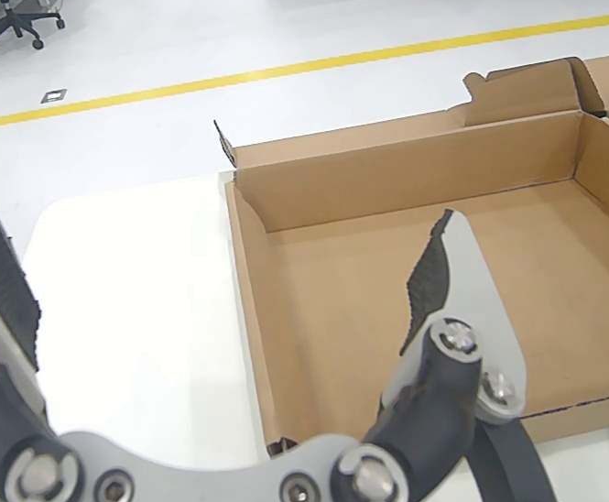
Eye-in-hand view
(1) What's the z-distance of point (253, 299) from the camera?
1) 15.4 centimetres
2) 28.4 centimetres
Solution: 2) 28.4 centimetres
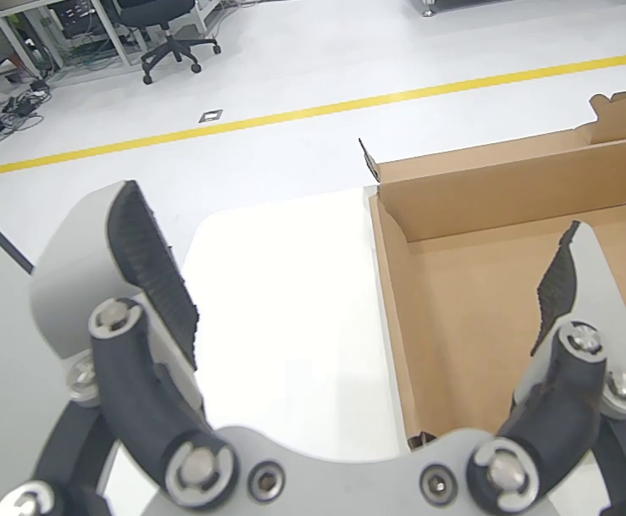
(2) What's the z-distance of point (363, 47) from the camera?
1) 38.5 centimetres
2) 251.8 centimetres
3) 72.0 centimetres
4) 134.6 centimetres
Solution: 2) 251.8 centimetres
